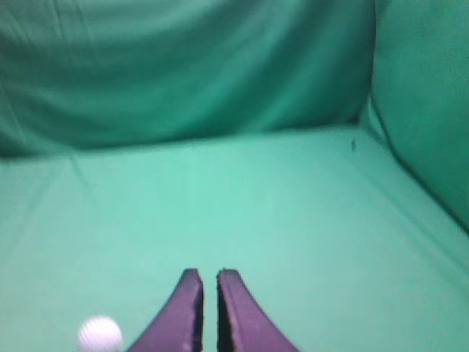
I need the offset from my fingertips to the ball along my own left/right, up/down and forward/back axes. (Unit: m) Count right and up and forward as positive. (-0.091, -0.201, +0.169)
